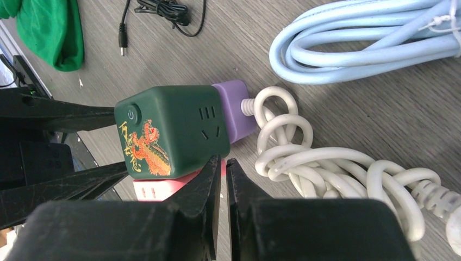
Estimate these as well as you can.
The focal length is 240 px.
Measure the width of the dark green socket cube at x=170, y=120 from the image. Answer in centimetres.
7.4 centimetres
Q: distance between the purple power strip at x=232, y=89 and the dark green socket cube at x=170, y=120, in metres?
0.066 metres
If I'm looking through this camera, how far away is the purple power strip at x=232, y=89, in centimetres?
18.5 centimetres
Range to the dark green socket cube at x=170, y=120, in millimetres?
138 millimetres
